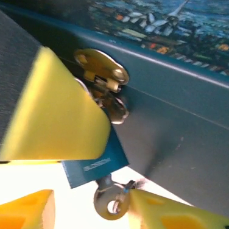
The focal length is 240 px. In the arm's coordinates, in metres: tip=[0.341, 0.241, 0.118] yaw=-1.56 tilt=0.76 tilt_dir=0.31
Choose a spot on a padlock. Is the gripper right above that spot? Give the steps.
Padlock: at (95, 162)
Going straight down, the gripper lands at: (90, 201)
Error right in the picture ≈ 0.005 m
Error up in the picture ≈ 0.014 m
Picture right, in the arm's axes = (cos(yaw), sin(yaw)) = (cos(-1.56), sin(-1.56)) = (0.011, -1.000)
Picture up, in the arm's axes = (-sin(yaw), cos(yaw)) = (1.000, 0.011)
Move = error right · picture right + error up · picture up = 0.005 · (0.011, -1.000) + 0.014 · (1.000, 0.011) = (0.014, -0.005) m
Goal = tip + move = (0.341, 0.241) + (0.014, -0.005) = (0.355, 0.236) m
Length of the move = √(0.014² + (-0.005)²) = 0.015 m
Lined up (within 0.02 m)? 0.015 < 0.02, so yes
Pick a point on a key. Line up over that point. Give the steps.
Key: at (110, 201)
Going straight down, the gripper lands at: (90, 201)
Error right in the picture ≈ 0.008 m
Error up in the picture ≈ 0.000 m
Picture right, in the arm's axes = (cos(yaw), sin(yaw)) = (cos(-1.56), sin(-1.56)) = (0.011, -1.000)
Picture up, in the arm's axes = (-sin(yaw), cos(yaw)) = (1.000, 0.011)
Move = error right · picture right + error up · picture up = 0.008 · (0.011, -1.000) + 0.000 · (1.000, 0.011) = (0.000, -0.008) m
Goal = tip + move = (0.341, 0.241) + (0.000, -0.008) = (0.341, 0.233) m
Length of the move = √(0.000² + (-0.008)²) = 0.008 m
Lined up before the move (within 0.02 m)? 0.008 < 0.02, so yes
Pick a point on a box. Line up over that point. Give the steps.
Box: at (208, 85)
Going straight down, the gripper lands at: (90, 201)
Error right in the picture ≈ 0.041 m
Error up in the picture ≈ 0.034 m
Picture right, in the arm's axes = (cos(yaw), sin(yaw)) = (cos(-1.56), sin(-1.56)) = (0.011, -1.000)
Picture up, in the arm's axes = (-sin(yaw), cos(yaw)) = (1.000, 0.011)
Move = error right · picture right + error up · picture up = 0.041 · (0.011, -1.000) + 0.034 · (1.000, 0.011) = (0.034, -0.041) m
Goal = tip + move = (0.341, 0.241) + (0.034, -0.041) = (0.375, 0.200) m
Length of the move = √(0.034² + (-0.041)²) = 0.053 m
Lined up before the move (within 0.02 m)? 0.053 ≥ 0.02, so no
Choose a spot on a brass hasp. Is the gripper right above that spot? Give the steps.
Brass hasp: at (101, 72)
Going straight down, the gripper lands at: (90, 201)
Error right in the picture ≈ 0.009 m
Error up in the picture ≈ 0.046 m
Picture right, in the arm's axes = (cos(yaw), sin(yaw)) = (cos(-1.56), sin(-1.56)) = (0.011, -1.000)
Picture up, in the arm's axes = (-sin(yaw), cos(yaw)) = (1.000, 0.011)
Move = error right · picture right + error up · picture up = 0.009 · (0.011, -1.000) + 0.046 · (1.000, 0.011) = (0.046, -0.008) m
Goal = tip + move = (0.341, 0.241) + (0.046, -0.008) = (0.387, 0.233) m
Length of the move = √(0.046² + (-0.008)²) = 0.047 m
Lined up (within 0.02 m)? 0.047 ≥ 0.02, so no
